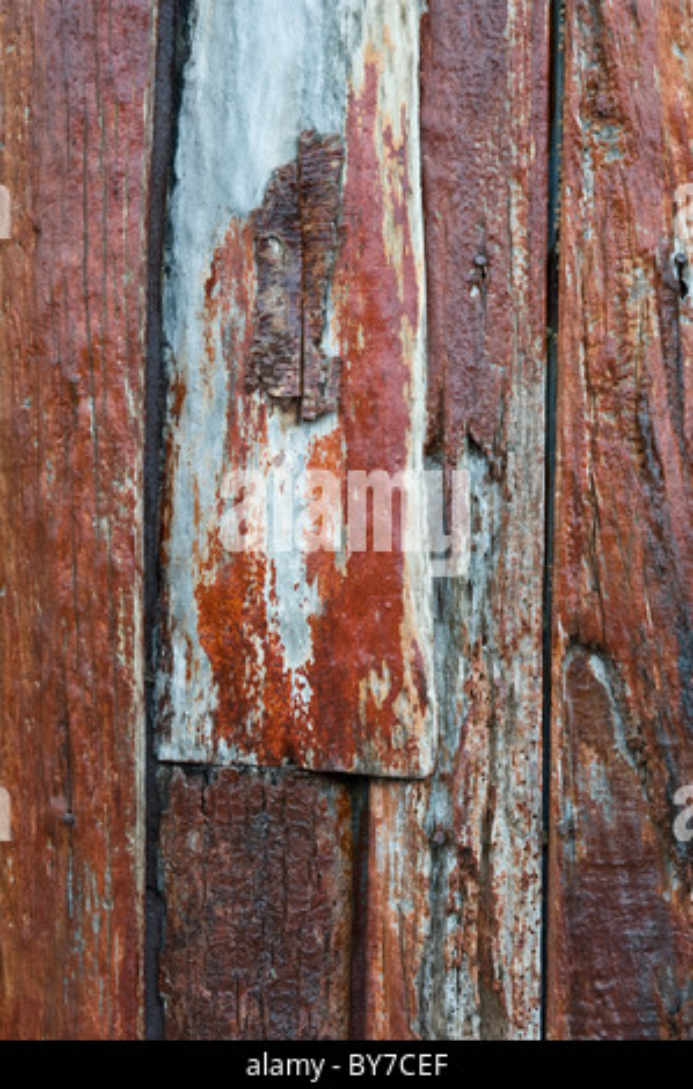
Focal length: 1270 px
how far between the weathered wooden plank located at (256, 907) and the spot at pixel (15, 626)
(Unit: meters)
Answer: about 0.21 meters
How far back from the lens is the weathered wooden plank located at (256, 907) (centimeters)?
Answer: about 73 centimeters
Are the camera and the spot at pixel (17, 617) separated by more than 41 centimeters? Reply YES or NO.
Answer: YES
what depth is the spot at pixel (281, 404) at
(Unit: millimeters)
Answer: about 721 millimeters
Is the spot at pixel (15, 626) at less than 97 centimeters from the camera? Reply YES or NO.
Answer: YES
